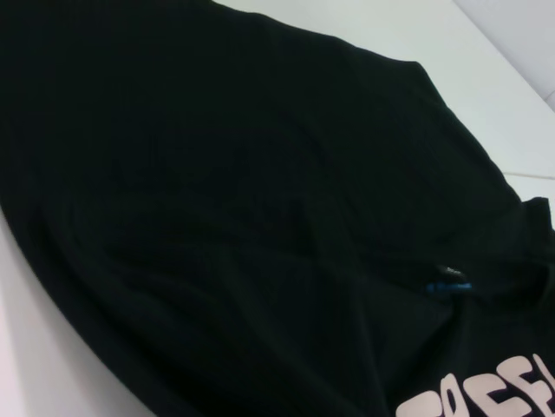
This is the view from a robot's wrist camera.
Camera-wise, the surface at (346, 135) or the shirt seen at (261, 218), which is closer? Closer: the shirt seen at (261, 218)
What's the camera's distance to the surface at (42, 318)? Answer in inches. Approximately 9.0 inches.
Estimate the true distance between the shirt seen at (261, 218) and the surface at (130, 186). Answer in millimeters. About 84 millimeters, straight-line.
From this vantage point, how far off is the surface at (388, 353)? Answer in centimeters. That's 31.2 centimeters.
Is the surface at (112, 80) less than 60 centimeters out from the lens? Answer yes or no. Yes
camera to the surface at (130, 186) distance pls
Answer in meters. It's 0.299 meters away.
